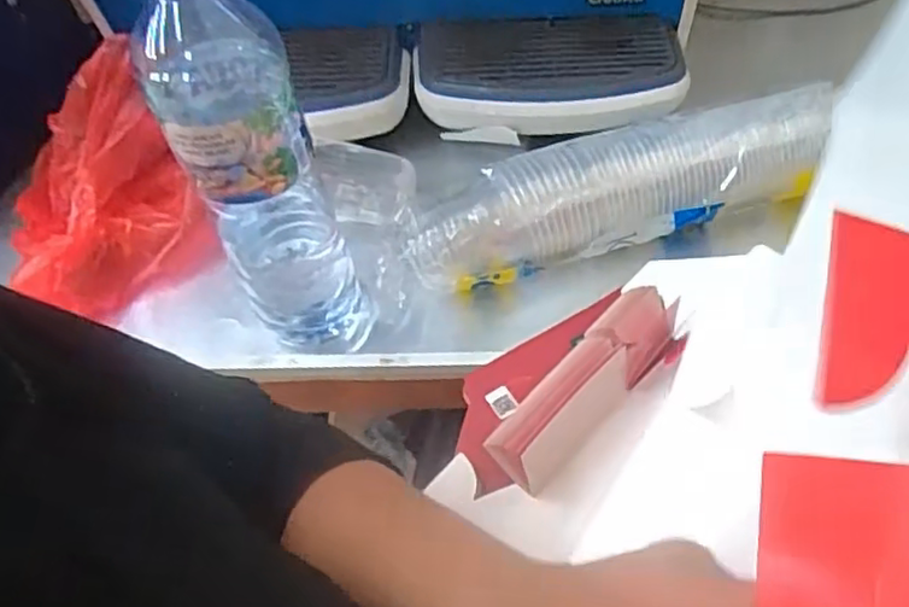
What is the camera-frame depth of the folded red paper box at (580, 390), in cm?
56.3
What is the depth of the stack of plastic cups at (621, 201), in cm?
67.8
